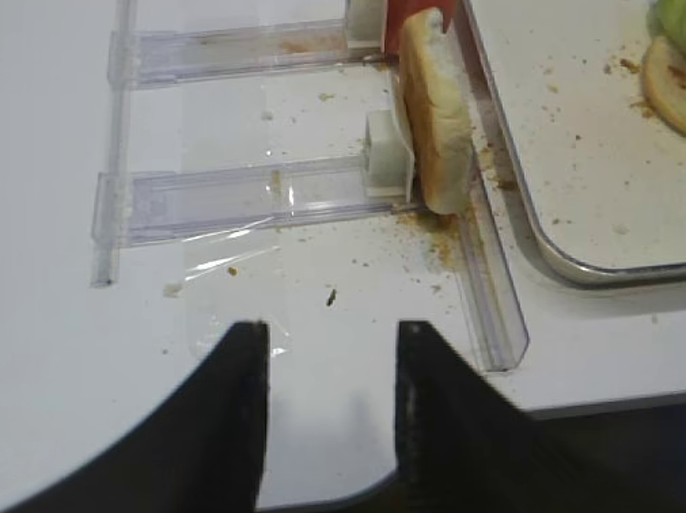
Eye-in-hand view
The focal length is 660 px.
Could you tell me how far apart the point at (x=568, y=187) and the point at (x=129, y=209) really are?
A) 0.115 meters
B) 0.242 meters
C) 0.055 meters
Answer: B) 0.242 meters
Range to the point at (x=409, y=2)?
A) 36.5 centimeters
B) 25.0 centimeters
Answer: A) 36.5 centimeters
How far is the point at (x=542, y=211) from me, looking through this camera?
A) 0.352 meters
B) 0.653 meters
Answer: A) 0.352 meters
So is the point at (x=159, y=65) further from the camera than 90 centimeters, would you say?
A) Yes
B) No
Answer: B) No
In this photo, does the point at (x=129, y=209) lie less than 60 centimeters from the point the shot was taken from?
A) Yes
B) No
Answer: A) Yes
